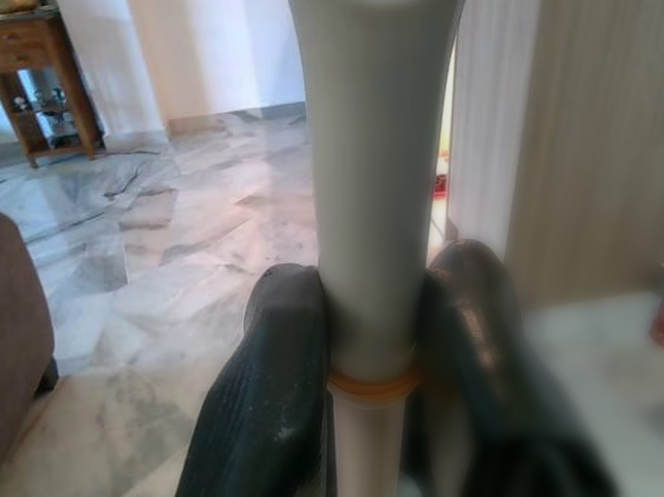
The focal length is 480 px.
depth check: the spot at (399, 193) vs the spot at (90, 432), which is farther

The spot at (90, 432) is the farther one.

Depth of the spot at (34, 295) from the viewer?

It's 39.7 inches away.

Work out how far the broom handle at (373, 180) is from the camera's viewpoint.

Its depth is about 2.9 inches.

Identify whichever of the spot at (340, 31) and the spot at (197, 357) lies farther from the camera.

I'd go with the spot at (197, 357).

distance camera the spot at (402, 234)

It's 3.2 inches away.

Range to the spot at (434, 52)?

Maybe 2.6 inches.

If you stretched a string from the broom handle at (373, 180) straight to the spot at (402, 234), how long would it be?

~0.5 inches

